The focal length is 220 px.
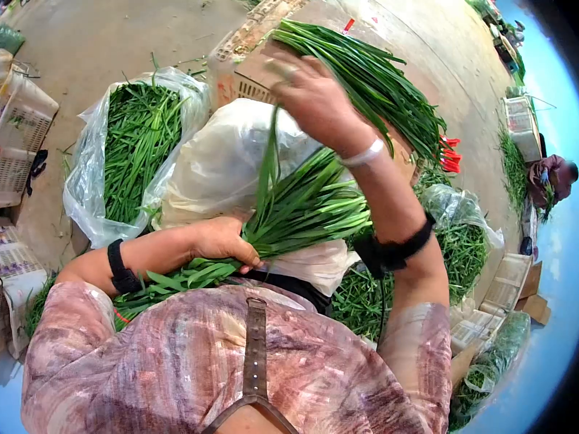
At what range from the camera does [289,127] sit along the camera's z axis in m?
0.323

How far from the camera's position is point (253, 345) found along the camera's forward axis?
0.583 ft

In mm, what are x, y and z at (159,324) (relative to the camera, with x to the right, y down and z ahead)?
(-117, 100, 160)

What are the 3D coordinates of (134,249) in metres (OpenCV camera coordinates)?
(-0.196, 0.041, 0.230)

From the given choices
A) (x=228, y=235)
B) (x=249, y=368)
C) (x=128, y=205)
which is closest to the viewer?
(x=249, y=368)

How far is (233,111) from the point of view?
320 mm

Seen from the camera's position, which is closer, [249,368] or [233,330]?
[249,368]

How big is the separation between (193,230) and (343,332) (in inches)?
8.64

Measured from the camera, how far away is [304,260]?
1.175 ft

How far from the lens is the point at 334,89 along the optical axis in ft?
0.739

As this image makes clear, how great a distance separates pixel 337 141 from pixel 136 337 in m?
0.277

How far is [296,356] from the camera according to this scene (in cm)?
18.2

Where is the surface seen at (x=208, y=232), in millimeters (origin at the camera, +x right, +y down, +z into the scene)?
(-99, 20, 261)

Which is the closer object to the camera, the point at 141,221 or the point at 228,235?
the point at 228,235

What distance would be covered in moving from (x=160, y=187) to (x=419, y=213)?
1.694 ft

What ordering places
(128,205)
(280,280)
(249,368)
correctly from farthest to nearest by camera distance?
(128,205) → (280,280) → (249,368)

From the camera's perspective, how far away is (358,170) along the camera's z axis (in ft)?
0.793

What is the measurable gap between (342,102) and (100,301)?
36.3cm

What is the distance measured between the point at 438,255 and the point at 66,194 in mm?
736

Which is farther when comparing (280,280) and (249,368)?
(280,280)

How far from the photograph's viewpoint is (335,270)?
0.393 meters

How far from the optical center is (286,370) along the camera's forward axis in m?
0.170

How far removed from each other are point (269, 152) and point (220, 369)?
249 millimetres
